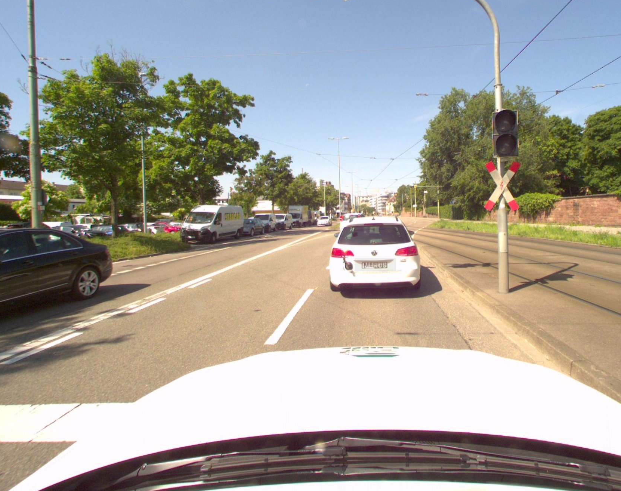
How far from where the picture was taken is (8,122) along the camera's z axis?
18797 millimetres

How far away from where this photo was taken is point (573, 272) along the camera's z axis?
7313mm

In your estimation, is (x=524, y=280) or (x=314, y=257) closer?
(x=524, y=280)

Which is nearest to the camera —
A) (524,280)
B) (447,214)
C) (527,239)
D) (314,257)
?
(524,280)

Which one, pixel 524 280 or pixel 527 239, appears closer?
pixel 524 280

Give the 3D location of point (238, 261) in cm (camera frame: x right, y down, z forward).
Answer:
(-244, 48, 1352)

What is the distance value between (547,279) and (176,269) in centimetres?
1035

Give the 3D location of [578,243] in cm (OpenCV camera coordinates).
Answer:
(1049, -3, 1286)

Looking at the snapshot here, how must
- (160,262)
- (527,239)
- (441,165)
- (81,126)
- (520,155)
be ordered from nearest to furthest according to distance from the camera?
(160,262), (527,239), (81,126), (520,155), (441,165)

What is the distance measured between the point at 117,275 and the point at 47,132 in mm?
10722

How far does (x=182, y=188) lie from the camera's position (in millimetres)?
28535

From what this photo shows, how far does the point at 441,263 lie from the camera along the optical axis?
9701 millimetres

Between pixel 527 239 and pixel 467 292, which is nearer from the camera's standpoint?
pixel 467 292

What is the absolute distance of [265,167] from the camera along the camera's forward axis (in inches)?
1920

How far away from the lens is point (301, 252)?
1557 centimetres

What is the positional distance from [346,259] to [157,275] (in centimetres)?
672

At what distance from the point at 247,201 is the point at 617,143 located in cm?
6741

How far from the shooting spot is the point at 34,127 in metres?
15.7

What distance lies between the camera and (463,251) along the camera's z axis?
40.9ft

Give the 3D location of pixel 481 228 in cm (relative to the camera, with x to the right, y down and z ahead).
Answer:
(1167, -108, 2318)

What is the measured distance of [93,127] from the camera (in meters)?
19.1

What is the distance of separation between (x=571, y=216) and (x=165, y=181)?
98.3ft

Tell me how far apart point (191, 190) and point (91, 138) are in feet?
38.9
